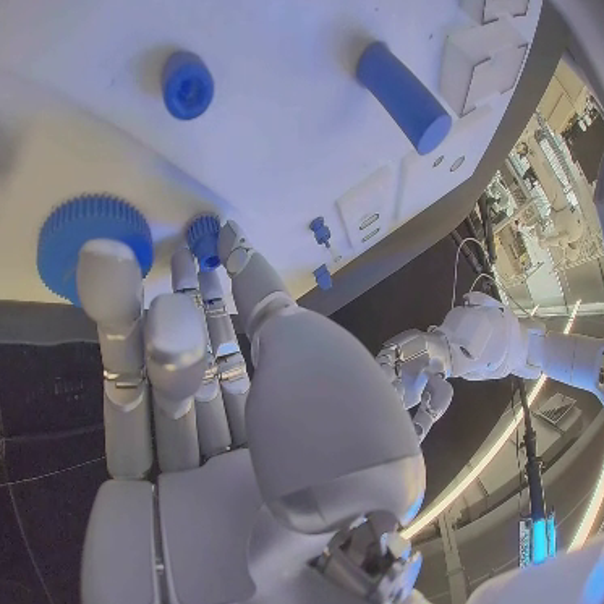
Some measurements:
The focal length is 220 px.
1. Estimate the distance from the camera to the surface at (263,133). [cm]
8.1
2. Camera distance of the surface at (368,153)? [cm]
13.5
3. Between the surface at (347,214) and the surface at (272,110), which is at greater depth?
surface at (347,214)
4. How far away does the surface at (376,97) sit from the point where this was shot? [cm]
7.1
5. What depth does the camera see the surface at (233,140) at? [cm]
7.6
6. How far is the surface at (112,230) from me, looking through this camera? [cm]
6.9
